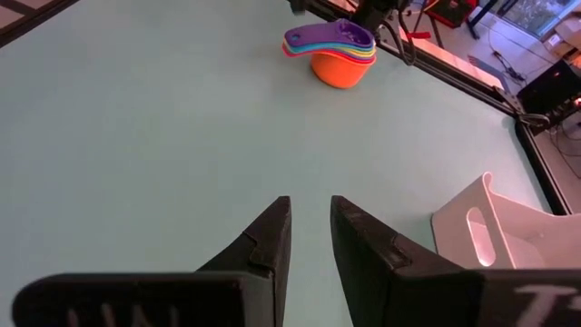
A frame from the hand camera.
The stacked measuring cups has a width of 106 mm.
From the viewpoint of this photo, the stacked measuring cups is 376 mm away.
